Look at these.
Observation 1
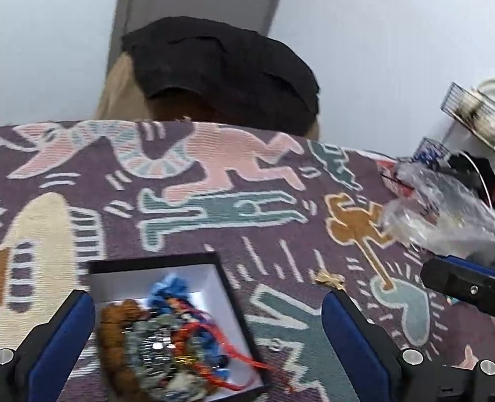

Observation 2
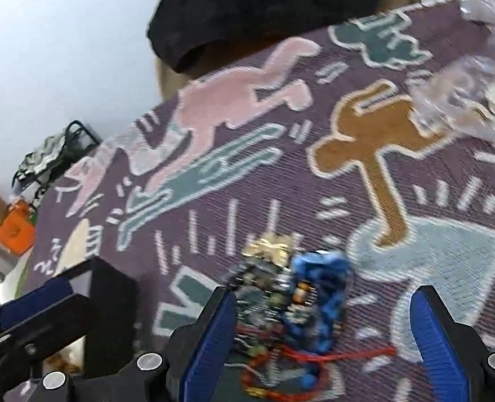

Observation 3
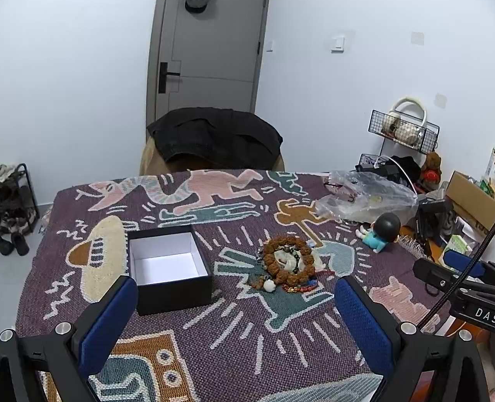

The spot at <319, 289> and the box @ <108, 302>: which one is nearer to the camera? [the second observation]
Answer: the spot at <319, 289>
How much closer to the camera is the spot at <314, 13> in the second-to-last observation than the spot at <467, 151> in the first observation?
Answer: 26.7 centimeters
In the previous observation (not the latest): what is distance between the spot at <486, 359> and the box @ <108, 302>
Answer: 29.8 centimeters
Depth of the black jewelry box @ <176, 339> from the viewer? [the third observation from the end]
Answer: 19.6 centimeters
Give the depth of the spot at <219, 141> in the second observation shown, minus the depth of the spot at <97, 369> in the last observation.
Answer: 35.6 centimeters
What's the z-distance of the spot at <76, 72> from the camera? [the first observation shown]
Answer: 131.1 centimeters
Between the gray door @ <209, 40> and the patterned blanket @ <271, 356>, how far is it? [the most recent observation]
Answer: 186.7 centimeters
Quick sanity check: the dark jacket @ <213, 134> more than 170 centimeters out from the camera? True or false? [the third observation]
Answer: false
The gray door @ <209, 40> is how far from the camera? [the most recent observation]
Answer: 146.1 centimeters
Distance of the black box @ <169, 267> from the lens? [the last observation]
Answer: 35.1 centimeters
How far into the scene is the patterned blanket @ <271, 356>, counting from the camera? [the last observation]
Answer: 24.4 centimeters
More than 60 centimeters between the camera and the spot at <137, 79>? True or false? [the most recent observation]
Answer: true
